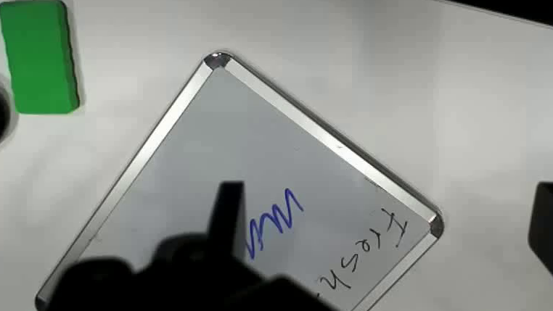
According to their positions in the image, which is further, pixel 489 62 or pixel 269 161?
pixel 269 161

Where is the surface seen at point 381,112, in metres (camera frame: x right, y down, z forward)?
(0.097, -0.041, 0.492)

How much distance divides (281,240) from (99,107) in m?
0.222

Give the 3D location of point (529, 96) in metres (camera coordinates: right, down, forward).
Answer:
(0.227, -0.053, 0.474)

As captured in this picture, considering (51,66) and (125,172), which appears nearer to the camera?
(51,66)

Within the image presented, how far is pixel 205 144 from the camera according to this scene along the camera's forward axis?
517 millimetres

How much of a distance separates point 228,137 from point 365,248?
0.177 metres

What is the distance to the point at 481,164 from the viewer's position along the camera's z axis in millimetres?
499

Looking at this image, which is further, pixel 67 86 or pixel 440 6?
pixel 67 86

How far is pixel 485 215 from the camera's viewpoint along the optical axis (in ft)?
1.688

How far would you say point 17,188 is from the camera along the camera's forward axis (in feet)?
1.826

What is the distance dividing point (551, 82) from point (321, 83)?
204 mm

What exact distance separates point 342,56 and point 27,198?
13.97 inches

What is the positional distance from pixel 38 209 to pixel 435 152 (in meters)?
0.408

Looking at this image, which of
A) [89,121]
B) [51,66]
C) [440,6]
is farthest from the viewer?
[89,121]

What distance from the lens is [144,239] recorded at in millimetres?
558

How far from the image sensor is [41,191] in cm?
55.5

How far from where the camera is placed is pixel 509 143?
49.0 centimetres

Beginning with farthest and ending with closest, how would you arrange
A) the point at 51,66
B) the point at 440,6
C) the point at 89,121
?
1. the point at 89,121
2. the point at 51,66
3. the point at 440,6

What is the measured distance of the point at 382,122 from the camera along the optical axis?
0.495 meters

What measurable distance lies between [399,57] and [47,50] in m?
0.319

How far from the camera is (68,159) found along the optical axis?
540 mm

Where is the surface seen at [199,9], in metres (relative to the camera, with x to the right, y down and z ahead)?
(-0.069, -0.132, 0.479)
